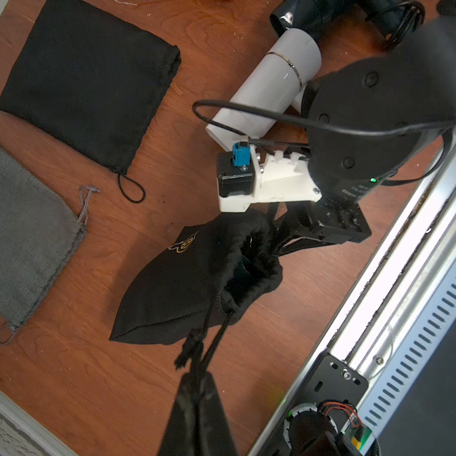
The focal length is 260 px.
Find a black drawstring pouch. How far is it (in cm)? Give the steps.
Pixel: (94, 70)
Edge pixels: (71, 147), (132, 25)
Apparent size = sqrt((132 - 71)^2 + (147 - 25)^2) = 136 px
Real size ≈ 19.8 cm
Depth = focal length * real size / apparent size = 260 * 19.8 / 136 = 37.9 cm
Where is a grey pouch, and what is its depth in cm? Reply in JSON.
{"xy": [2, 231], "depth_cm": 41.6}
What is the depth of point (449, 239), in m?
0.355
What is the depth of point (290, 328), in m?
0.376
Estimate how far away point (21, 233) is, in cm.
41.0
